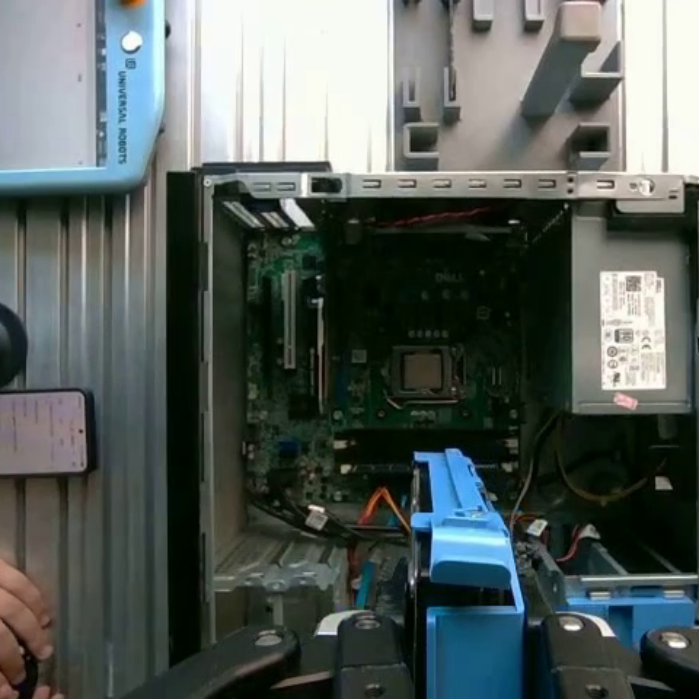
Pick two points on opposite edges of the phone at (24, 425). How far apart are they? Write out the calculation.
Real span ≈ 7.6 cm
Opposite edges: (23, 390), (26, 475)
Apparent span = √((26 − 23)² + (475 − 390)²) = 85 px
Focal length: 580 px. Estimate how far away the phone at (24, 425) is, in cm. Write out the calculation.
Distance = focal length × real span / apparent span = 580 × 7.6 / 85 = 51.9 cm
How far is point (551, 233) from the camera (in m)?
0.434
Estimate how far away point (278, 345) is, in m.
0.504
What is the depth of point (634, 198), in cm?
36.5
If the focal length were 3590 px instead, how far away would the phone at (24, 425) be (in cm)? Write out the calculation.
Distance = focal length × real span / apparent span = 3590 × 7.6 / 85 = 321.0 cm
